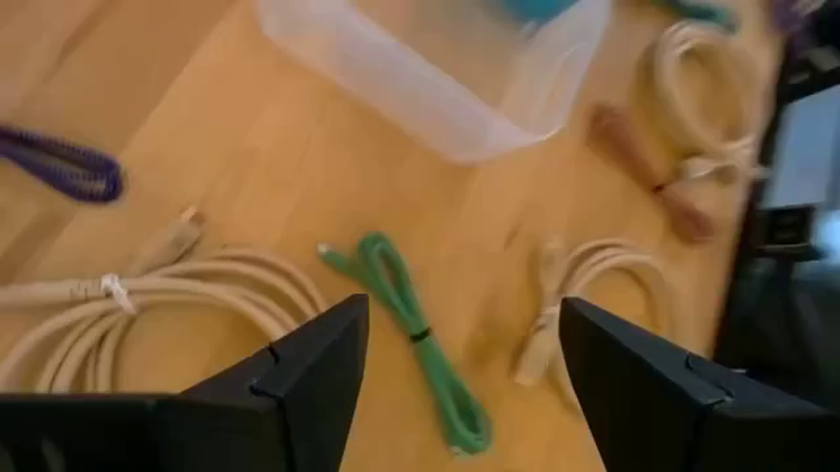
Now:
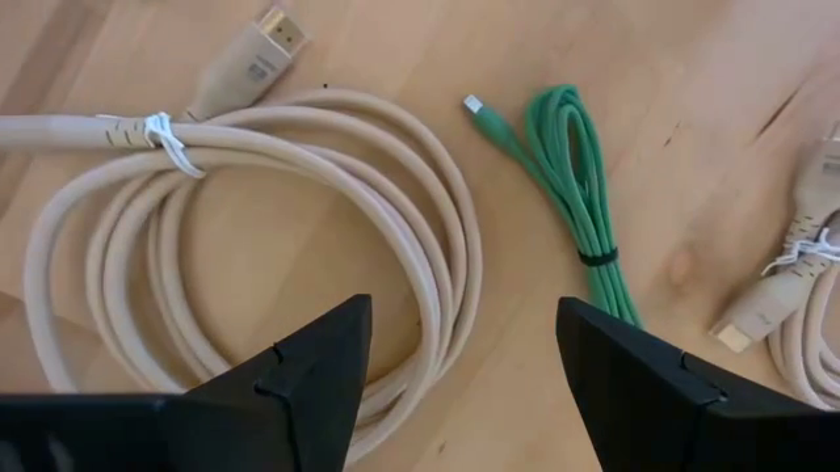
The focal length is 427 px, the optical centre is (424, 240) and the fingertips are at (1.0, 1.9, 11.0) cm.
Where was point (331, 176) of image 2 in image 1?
[232, 301]
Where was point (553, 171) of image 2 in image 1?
[380, 284]
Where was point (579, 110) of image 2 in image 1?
[387, 245]
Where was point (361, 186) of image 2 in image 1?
[252, 306]
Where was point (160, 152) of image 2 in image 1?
[109, 299]
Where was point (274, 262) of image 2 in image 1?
[188, 371]
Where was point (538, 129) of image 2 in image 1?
[365, 259]
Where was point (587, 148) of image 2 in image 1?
[398, 268]
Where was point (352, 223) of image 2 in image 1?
[247, 335]
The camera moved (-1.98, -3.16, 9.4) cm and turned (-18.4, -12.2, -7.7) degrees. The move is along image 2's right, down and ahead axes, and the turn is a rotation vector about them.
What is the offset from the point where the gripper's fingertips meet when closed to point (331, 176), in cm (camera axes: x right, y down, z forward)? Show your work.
Same point in image 1: (232, 301)
Lens distortion: small
Without the rotation = (232, 301) rotated by (18.4, 12.2, 7.7) degrees = (335, 144)
Disparity in y = 144 - 176 = -32 px
Pixels from centre = 144 - 240 = -96 px
Depth = (focal length * move down - pixels from centre * move ahead) / disparity = (427 * (-3.16) - (-96) * 9.4) / (-32) = (-1349.32 - (-902.4)) / (-32) = -446.92 / (-32) = 14.0 cm
Right of the camera = (x - centre x) * depth / focal length = (331 - 424) * 14.0 / 427 = -3.0 cm
Down from the camera = (y - centre y) * depth / focal length = (176 - 240) * 14.0 / 427 = -2.1 cm
Offset = (right, down, depth) - fingertips = (-3.0, -2.1, 14.0) - (1.0, 1.9, 11.0) = (-4.0, -4.0, 3.0) cm
Is that point where the fingertips would close? no
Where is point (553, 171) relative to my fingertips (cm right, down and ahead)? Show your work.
Same point in image 1: (380, 284)
Lens distortion: small
Without the rotation = (380, 284) rotated by (18.4, 12.2, 7.7) degrees = (476, 145)
Disparity in x = 476 - 553 = -77 px
Pixels from centre = 476 - 424 = 52 px
Depth = (focal length * move right - pixels from centre * move ahead) / disparity = (427 * (-1.98) - 52 * 9.4) / (-77) = (-845.46 - 488.8) / (-77) = -1334.26 / (-77) = 17.3 cm
Right of the camera = (x - centre x) * depth / focal length = (553 - 424) * 17.3 / 427 = 5.2 cm
Down from the camera = (y - centre y) * depth / focal length = (171 - 240) * 17.3 / 427 = -2.8 cm
Offset = (right, down, depth) - fingertips = (5.2, -2.8, 17.3) - (1.0, 1.9, 11.0) = (4.2, -4.7, 6.3) cm
Is that point where the fingertips would close? no
